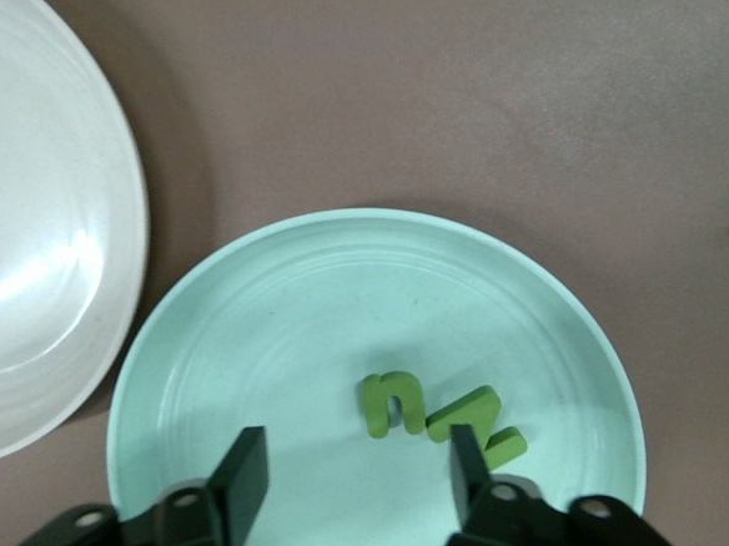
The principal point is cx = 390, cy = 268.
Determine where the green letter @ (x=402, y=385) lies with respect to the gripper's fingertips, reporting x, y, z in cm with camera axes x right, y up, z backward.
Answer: [1.6, 1.4, -2.4]
